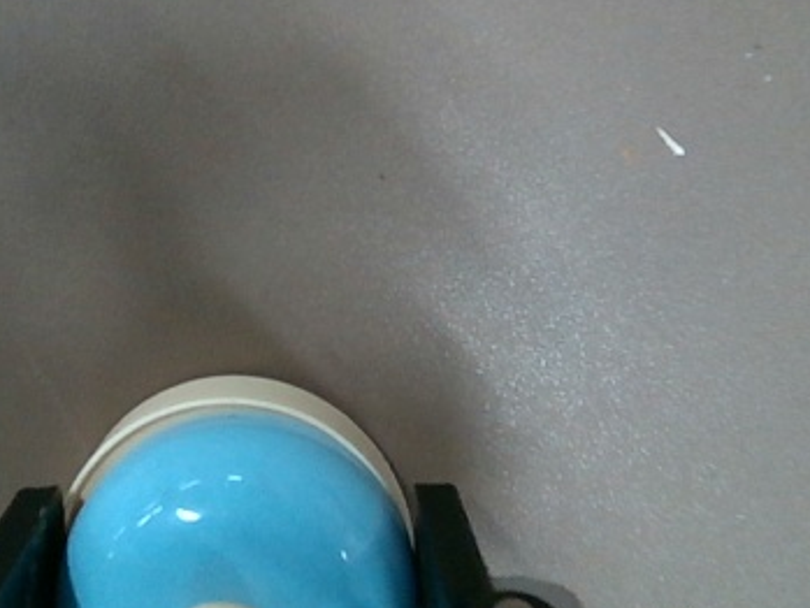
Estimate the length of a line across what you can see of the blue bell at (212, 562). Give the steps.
Actual size: about 5.2 cm
Edges: (66, 562), (414, 562)
Apparent size = 414 - 66 = 348 px
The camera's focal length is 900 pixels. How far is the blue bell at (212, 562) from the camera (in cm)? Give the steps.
Depth = focal length * actual size / apparent size = 900 * 5.2 / 348 = 13.4 cm
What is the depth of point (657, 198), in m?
0.159
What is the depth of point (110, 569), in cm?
12.8
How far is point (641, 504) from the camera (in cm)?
16.1
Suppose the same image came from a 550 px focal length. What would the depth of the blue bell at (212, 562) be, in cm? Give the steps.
Depth = focal length * actual size / apparent size = 550 * 5.2 / 348 = 8.2 cm
